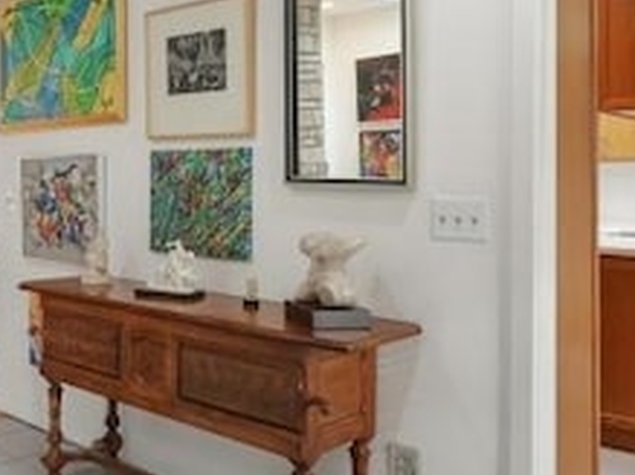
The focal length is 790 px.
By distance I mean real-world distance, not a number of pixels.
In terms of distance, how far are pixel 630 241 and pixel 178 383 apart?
8.84 feet

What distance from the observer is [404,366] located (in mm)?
2501

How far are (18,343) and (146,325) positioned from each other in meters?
1.46

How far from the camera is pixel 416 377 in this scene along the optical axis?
8.14 ft

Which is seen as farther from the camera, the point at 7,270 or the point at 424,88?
the point at 7,270

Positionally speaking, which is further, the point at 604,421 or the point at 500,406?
the point at 604,421

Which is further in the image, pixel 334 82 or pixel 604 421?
pixel 604 421

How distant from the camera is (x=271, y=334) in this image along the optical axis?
2220 millimetres

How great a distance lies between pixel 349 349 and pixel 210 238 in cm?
96

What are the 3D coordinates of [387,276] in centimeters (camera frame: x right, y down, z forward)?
(18, 11, 250)

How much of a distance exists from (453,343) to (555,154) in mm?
597

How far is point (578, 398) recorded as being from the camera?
113 inches

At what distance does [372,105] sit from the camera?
97.9 inches

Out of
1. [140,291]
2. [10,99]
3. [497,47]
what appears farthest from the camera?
[10,99]

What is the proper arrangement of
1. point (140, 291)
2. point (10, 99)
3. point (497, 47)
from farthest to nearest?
1. point (10, 99)
2. point (140, 291)
3. point (497, 47)

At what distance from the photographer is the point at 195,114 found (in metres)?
2.91

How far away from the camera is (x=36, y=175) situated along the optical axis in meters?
3.52

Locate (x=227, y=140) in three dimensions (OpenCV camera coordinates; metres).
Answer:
(-0.34, -0.35, 2.84)

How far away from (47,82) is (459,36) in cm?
195

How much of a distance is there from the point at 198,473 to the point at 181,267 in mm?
824

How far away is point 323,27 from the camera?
2.57 meters

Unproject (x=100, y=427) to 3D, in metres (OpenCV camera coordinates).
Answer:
(-0.96, 0.83, 3.36)

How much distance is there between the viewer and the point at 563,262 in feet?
8.70
